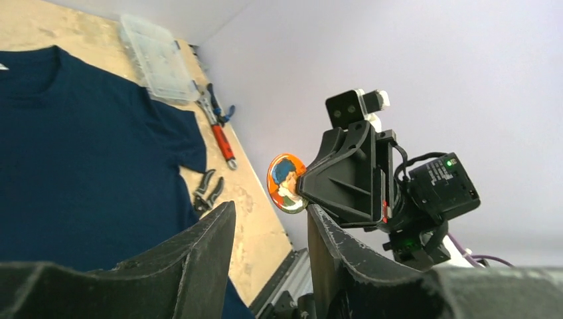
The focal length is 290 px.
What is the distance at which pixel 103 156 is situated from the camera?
0.480 meters

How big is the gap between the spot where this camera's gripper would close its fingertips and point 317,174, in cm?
8.5

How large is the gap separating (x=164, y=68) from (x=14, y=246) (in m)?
0.498

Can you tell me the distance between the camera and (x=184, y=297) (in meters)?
0.073

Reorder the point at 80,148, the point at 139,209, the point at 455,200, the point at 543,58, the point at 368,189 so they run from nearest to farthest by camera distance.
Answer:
the point at 368,189, the point at 455,200, the point at 80,148, the point at 139,209, the point at 543,58

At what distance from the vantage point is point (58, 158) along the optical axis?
0.420 metres

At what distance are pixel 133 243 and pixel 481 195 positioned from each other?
2.514 ft

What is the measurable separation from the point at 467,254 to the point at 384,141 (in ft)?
0.941

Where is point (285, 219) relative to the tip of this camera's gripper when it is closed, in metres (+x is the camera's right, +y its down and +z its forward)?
(0.007, 0.163, 0.762)

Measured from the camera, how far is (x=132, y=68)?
62.6 centimetres

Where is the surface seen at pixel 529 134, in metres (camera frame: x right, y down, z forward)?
(0.548, -0.058, 0.636)

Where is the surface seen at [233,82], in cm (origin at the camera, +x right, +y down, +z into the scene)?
(-16.3, -24.4, 90.1)

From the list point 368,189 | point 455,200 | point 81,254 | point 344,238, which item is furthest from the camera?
point 81,254

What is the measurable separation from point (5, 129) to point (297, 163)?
419 mm

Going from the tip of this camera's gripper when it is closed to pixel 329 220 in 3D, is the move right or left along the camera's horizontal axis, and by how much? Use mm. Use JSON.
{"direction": "right", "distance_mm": 25}

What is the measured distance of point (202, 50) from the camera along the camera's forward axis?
3.023 feet

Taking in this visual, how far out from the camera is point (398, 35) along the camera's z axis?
708 millimetres

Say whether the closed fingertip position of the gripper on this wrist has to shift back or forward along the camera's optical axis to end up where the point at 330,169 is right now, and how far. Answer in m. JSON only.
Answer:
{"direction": "forward", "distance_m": 0.094}

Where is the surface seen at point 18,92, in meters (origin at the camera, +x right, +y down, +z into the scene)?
(-0.387, -0.099, 0.412)

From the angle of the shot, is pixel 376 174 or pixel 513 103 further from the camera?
pixel 513 103

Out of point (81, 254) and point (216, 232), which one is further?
point (81, 254)

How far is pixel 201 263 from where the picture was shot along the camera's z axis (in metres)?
0.087

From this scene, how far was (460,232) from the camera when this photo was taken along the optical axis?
0.735 m

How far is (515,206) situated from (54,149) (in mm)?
935

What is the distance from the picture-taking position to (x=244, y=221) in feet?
2.376

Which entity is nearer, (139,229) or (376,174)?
(376,174)

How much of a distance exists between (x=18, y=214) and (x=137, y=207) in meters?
0.159
